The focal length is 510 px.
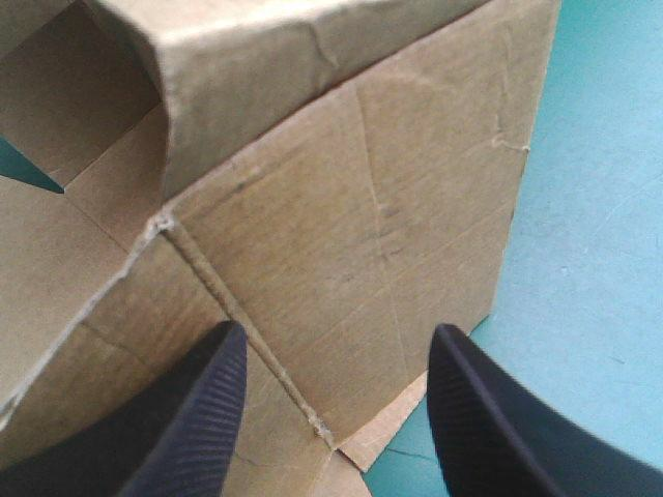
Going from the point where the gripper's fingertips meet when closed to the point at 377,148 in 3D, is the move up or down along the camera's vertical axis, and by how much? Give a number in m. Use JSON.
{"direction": "up", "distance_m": 0.050}

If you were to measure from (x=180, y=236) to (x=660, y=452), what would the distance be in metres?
0.229

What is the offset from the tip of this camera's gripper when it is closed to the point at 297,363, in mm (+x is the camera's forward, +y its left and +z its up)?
(36, 11, -11)

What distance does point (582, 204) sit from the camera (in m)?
0.277

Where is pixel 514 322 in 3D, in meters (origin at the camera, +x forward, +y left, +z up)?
(0.255, -0.091, -0.049)

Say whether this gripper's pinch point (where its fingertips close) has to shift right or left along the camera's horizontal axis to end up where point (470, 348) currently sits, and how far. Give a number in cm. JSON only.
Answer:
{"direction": "right", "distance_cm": 2.8}

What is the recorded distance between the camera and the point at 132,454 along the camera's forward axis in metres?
0.068

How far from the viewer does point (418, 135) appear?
12.4 cm

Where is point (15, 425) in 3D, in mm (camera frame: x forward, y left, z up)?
(90, 55, -35)

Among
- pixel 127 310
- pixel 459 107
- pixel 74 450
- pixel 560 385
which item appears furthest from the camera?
pixel 560 385

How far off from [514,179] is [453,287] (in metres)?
0.052

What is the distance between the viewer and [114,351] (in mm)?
97

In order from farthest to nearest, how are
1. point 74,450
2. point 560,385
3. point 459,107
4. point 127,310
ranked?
point 560,385 > point 459,107 > point 127,310 > point 74,450

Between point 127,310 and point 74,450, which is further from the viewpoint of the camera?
point 127,310

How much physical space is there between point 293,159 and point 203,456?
0.187 feet

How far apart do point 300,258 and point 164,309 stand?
0.036 meters

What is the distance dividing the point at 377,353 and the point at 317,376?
33mm

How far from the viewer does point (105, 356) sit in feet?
0.316

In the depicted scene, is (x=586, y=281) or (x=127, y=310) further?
(x=586, y=281)

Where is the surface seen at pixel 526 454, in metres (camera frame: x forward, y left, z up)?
(0.070, -0.027, -0.031)

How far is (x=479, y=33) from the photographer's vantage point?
0.114 metres

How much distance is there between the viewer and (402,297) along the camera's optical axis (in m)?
0.179

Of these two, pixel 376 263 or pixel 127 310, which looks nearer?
pixel 127 310

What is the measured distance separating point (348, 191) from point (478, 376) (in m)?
0.050

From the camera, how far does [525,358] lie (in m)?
0.247

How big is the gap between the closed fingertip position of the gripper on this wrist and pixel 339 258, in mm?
27

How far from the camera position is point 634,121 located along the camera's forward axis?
0.293 meters
